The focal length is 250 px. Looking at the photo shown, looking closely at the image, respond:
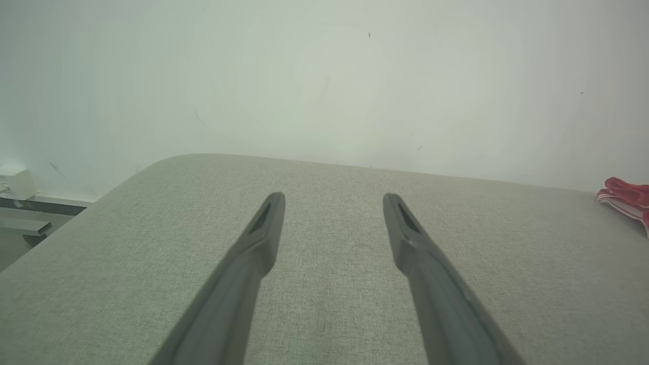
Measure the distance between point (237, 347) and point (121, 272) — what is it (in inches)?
9.83

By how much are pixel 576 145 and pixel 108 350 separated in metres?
1.02

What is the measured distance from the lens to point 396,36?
1.784 ft

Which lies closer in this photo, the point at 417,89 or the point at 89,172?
the point at 417,89

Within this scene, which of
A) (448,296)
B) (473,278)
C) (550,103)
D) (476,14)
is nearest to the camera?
(448,296)

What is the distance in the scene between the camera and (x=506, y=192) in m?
0.45

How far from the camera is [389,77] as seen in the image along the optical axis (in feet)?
1.92

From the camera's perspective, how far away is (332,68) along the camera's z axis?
0.58 metres

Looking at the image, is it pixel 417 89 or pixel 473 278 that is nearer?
pixel 473 278

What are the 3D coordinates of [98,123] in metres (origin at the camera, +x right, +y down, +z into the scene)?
(-0.613, -0.186, 0.639)

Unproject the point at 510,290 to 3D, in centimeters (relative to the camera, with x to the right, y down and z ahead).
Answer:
(19.0, 10.1, 24.6)

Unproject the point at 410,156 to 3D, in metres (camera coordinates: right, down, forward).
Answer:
(0.236, -0.099, 0.679)

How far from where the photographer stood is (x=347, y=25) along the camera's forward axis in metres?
0.54

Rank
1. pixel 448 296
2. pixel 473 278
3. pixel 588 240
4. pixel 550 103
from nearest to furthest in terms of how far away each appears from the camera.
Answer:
1. pixel 448 296
2. pixel 473 278
3. pixel 588 240
4. pixel 550 103

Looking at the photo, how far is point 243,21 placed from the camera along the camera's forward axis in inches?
20.98

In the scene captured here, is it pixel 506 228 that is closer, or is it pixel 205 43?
pixel 506 228

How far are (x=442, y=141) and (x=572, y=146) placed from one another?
377 mm

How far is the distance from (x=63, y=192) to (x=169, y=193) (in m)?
0.72

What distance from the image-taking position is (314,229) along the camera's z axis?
299mm

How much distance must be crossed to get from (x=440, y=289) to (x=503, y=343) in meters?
0.02

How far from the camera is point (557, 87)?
0.59 meters

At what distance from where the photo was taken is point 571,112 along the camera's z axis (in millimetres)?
617

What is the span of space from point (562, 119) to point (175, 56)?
3.245 feet
